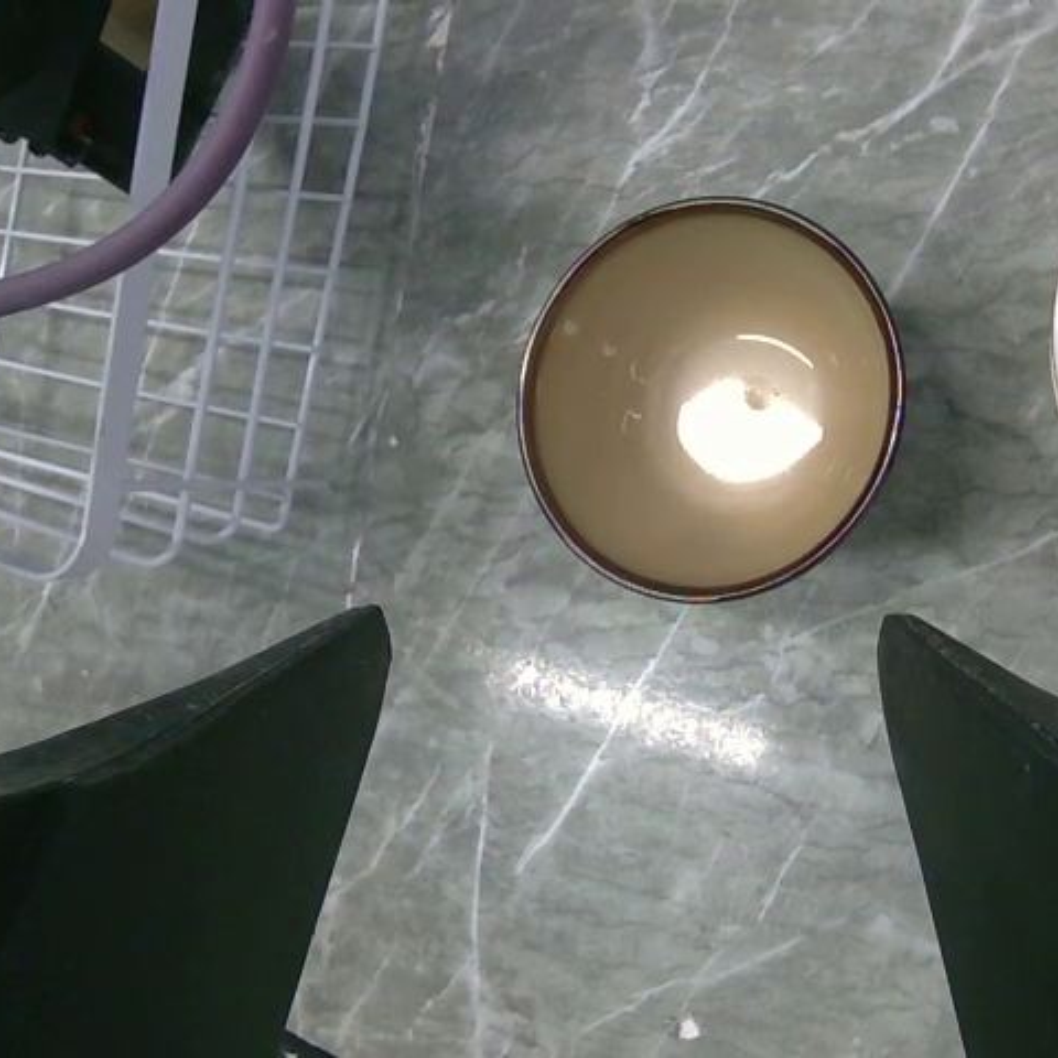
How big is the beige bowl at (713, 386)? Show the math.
Actual size ≈ 11.0 cm
Edges: (710, 199), (710, 600)
Size in the image = 600 − 199 = 401 px
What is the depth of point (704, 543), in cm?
26.6
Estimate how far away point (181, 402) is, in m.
0.389
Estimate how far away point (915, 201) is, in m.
0.277
